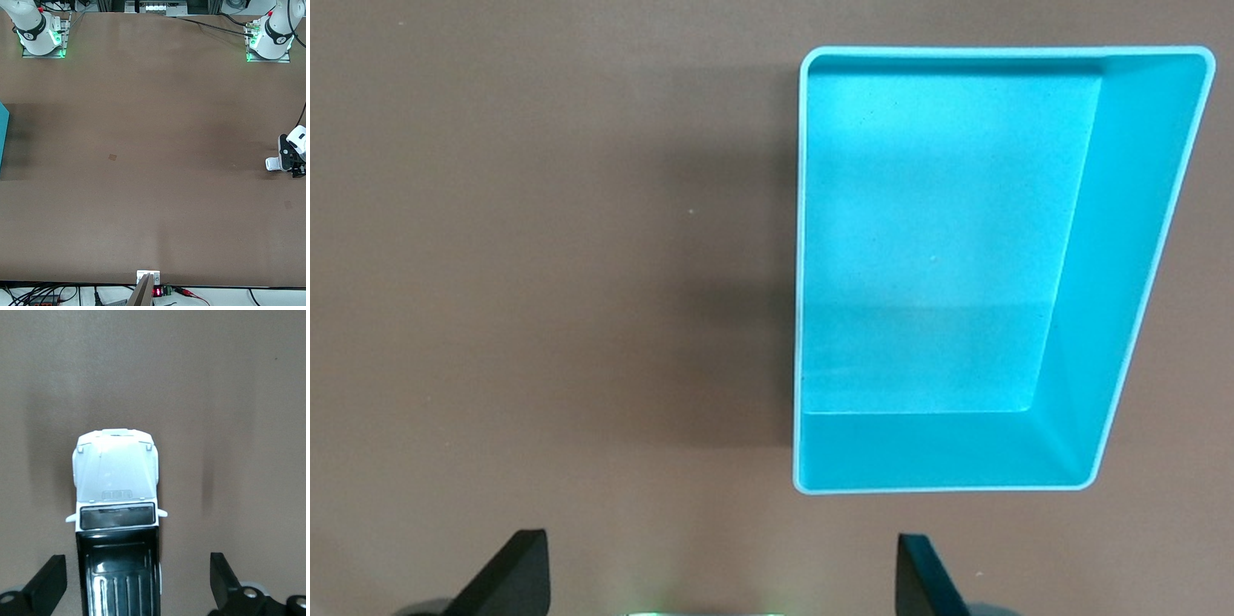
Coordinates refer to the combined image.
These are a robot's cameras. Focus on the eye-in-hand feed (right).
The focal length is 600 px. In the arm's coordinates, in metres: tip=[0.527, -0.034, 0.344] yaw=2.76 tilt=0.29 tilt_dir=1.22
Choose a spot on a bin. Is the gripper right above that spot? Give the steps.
Bin: pixel (1132, 269)
Spot straight below the gripper: (744, 238)
Error right in the image ≈ 0.269 m
Error up in the image ≈ -0.003 m
Image right, in the arm's axes = (cos(yaw), sin(yaw)) = (cos(2.76), sin(2.76)) = (-0.928, 0.372)
Image up, in the arm's axes = (-sin(yaw), cos(yaw)) = (-0.372, -0.928)
Move = error right × image right + error up × image up = 0.269 × (-0.928, 0.372) + (-0.003) × (-0.372, -0.928) = (-0.249, 0.103) m
Target = tip + move = (0.527, -0.034) + (-0.249, 0.103) = (0.278, 0.069) m
Length of the move = √((-0.249)² + 0.103²) = 0.269 m
Lined up (within 0.02 m)? 0.269 ≥ 0.02, so no
